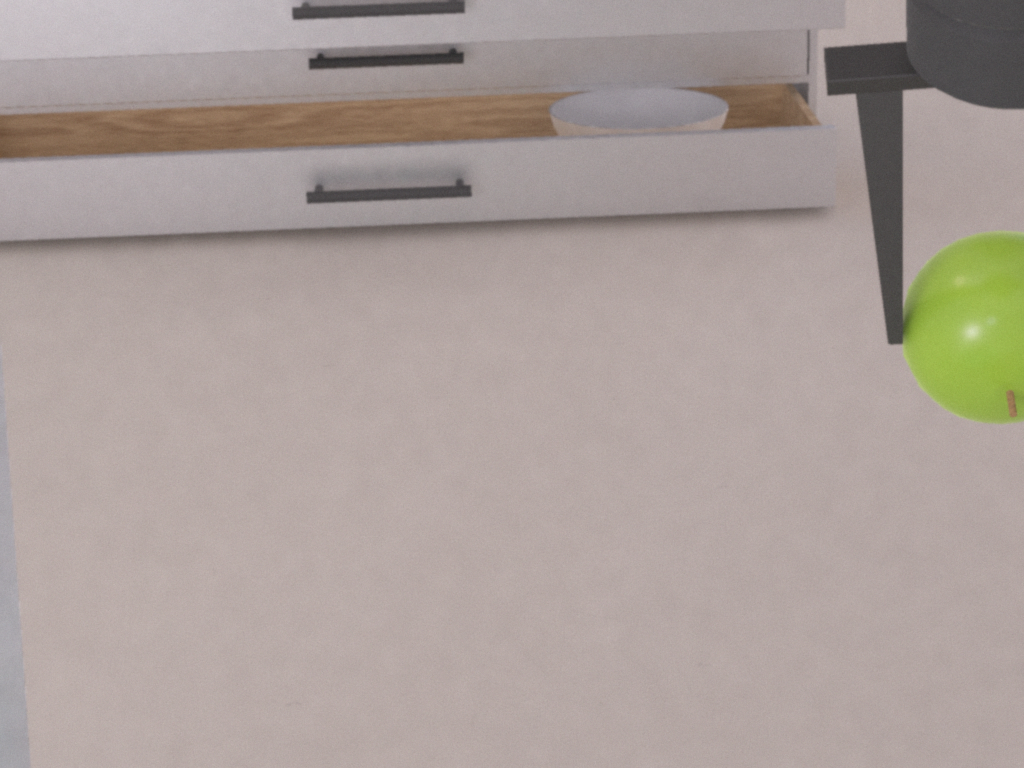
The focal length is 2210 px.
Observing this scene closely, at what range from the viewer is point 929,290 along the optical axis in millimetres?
741

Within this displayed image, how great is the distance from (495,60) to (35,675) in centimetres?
105.5

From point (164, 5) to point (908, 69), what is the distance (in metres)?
1.347

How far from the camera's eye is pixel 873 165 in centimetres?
69.2

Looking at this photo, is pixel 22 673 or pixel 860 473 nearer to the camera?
pixel 22 673

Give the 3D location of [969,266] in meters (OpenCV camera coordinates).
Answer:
(0.152, -0.039, 0.734)

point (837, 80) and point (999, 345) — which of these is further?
point (999, 345)

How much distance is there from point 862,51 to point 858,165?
5.119 ft

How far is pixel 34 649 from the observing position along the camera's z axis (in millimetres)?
1274

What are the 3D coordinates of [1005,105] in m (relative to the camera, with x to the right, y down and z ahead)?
(0.143, -0.081, 0.642)

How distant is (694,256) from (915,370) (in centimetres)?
119.7

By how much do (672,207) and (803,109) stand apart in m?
0.201

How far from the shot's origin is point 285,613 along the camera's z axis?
4.289ft

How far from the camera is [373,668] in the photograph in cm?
123.9

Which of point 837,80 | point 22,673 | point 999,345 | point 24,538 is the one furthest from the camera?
point 24,538

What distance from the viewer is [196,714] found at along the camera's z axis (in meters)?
1.196

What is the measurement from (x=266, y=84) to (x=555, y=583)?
3.118 ft

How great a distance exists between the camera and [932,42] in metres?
0.643

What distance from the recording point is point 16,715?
0.570 meters

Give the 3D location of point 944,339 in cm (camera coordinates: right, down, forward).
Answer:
(14.3, -1.5, 73.3)

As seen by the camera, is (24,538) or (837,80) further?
(24,538)

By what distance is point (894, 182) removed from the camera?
697mm

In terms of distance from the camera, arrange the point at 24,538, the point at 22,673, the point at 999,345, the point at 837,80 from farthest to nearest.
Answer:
the point at 24,538 → the point at 999,345 → the point at 837,80 → the point at 22,673
